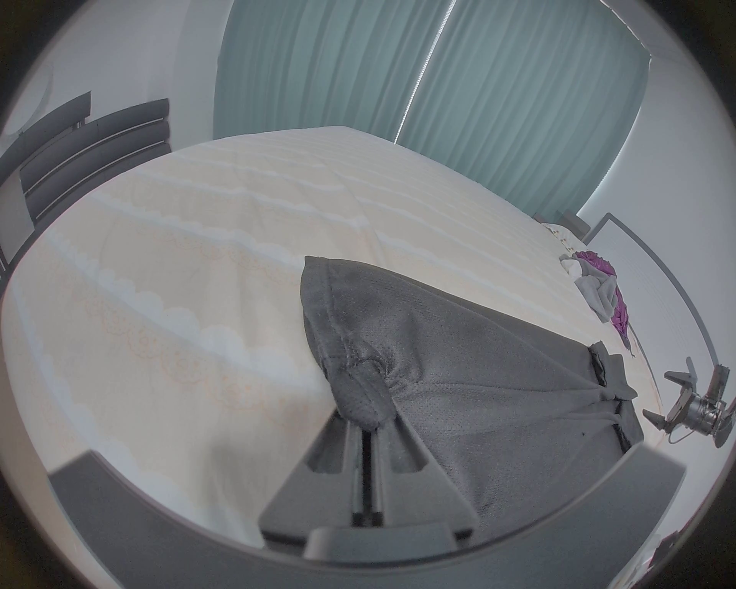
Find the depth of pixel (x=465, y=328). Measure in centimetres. About 14.0 cm
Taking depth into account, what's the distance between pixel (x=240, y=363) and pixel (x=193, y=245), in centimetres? About 10.2 cm
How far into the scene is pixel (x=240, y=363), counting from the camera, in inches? About 3.3 in
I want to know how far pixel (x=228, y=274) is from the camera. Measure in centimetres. About 11.3 cm
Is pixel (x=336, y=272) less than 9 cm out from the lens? No
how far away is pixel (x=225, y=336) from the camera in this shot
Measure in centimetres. About 8.9 cm
